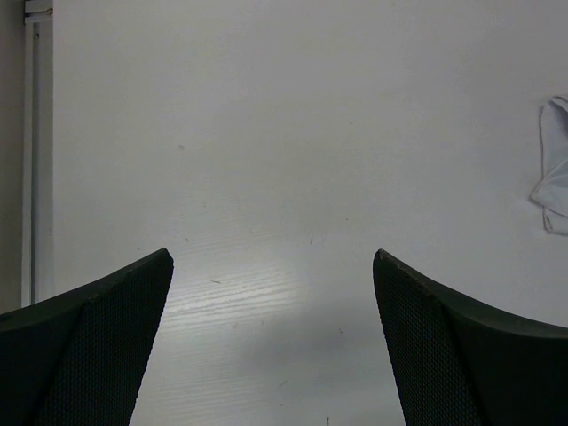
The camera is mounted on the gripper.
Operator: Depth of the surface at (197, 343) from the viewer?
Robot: About 36.5 centimeters from the camera.
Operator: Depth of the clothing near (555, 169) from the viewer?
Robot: About 43.4 centimeters from the camera.
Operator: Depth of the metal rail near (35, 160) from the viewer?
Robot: About 42.8 centimeters from the camera.
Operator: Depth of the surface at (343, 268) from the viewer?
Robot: About 39.2 centimeters from the camera.
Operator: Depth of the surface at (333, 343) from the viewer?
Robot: About 37.0 centimeters from the camera.
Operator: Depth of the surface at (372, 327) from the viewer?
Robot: About 37.6 centimeters from the camera.
